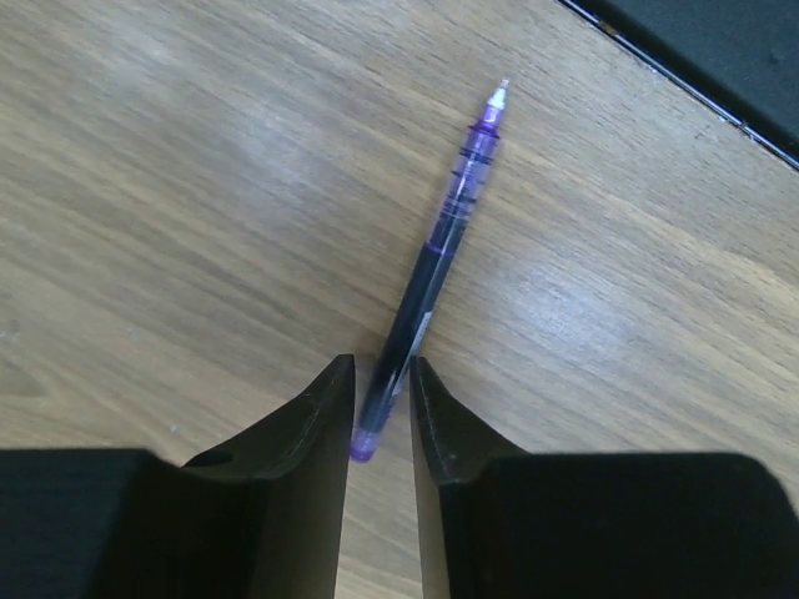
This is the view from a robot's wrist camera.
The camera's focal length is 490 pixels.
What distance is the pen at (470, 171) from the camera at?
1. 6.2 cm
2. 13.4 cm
2
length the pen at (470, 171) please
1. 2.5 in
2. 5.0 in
2
